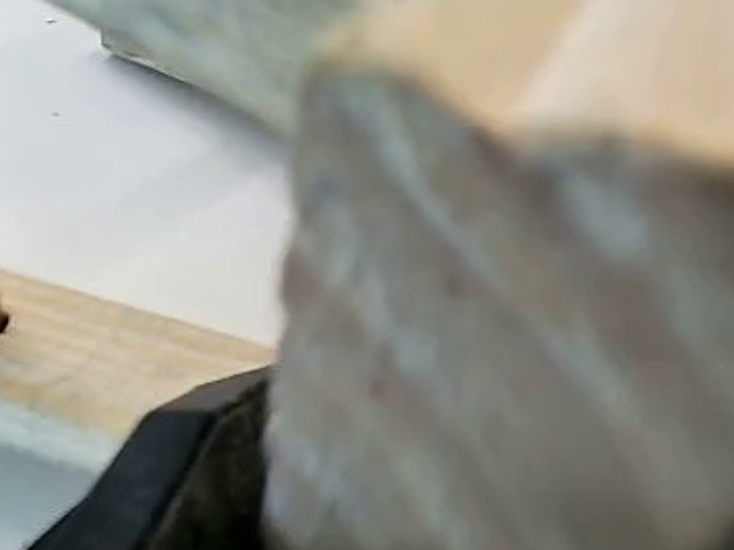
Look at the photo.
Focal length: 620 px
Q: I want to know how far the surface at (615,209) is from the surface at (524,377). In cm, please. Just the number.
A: 1.7
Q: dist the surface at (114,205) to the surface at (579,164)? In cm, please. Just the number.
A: 22.5
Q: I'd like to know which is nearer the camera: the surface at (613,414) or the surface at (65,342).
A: surface at (613,414)
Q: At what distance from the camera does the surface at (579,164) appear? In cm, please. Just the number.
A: 4.7
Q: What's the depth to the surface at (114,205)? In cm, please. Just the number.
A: 24.4
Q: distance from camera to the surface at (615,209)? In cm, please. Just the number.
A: 4.7
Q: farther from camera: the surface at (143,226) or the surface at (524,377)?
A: surface at (143,226)
